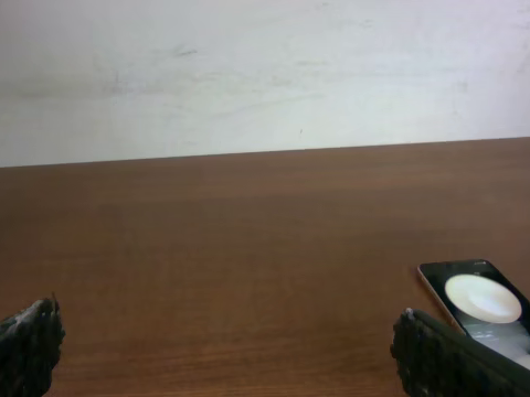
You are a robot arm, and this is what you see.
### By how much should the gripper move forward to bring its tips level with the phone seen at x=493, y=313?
Approximately 15.4cm

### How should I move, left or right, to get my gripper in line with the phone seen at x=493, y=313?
Right

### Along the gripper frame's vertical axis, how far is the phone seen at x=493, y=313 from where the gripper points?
Down 14.5cm

